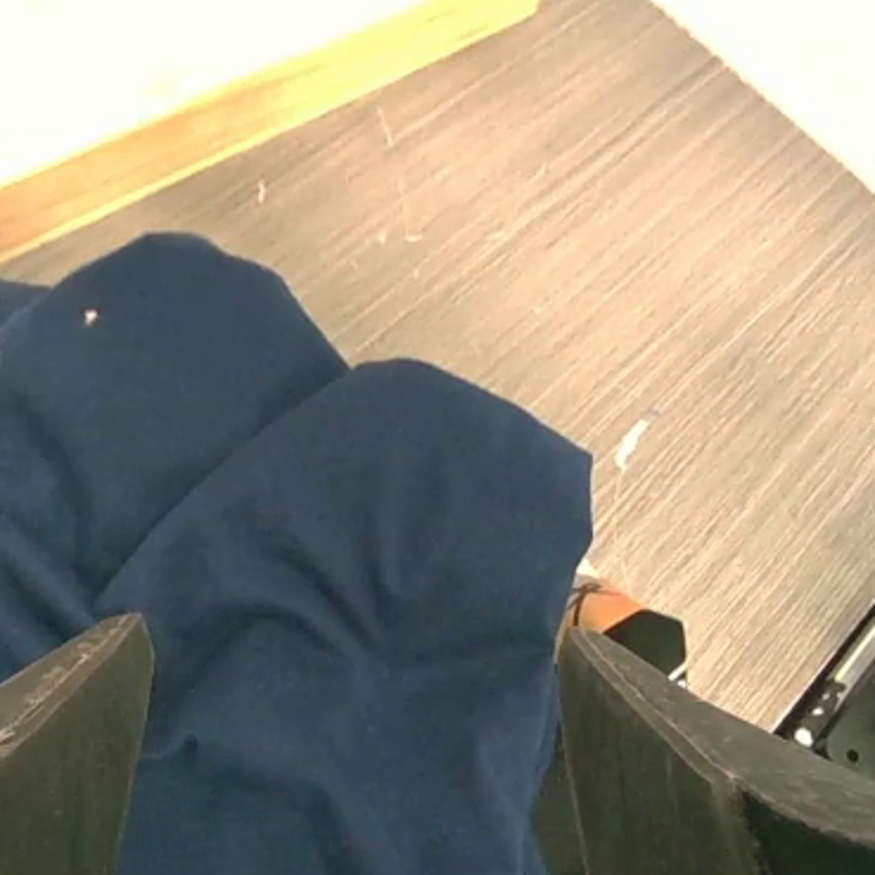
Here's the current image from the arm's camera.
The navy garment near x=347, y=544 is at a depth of 25.9 centimeters.
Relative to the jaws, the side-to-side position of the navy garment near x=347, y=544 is 0.3 centimeters left.
